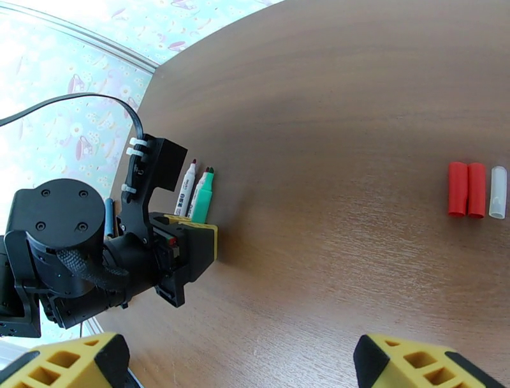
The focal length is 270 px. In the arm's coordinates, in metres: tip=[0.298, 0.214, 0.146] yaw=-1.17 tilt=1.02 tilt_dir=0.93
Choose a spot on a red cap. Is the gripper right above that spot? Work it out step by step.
Red cap: at (458, 170)
Going straight down, the gripper lands at: (360, 319)
Offset right in the picture ≈ 0.100 m
Offset up in the picture ≈ 0.092 m
Picture right, in the arm's axes = (cos(yaw), sin(yaw)) = (cos(-1.17), sin(-1.17)) = (0.390, -0.921)
Picture up, in the arm's axes = (-sin(yaw), cos(yaw)) = (0.921, 0.390)
Move = offset right · picture right + offset up · picture up = 0.100 · (0.390, -0.921) + 0.092 · (0.921, 0.390) = (0.124, -0.056) m
Goal = tip + move = (0.298, 0.214) + (0.124, -0.056) = (0.422, 0.158) m
Distance to move = √(0.124² + (-0.056)²) = 0.136 m
Lined up (within 0.02 m)? 0.136 ≥ 0.02, so no
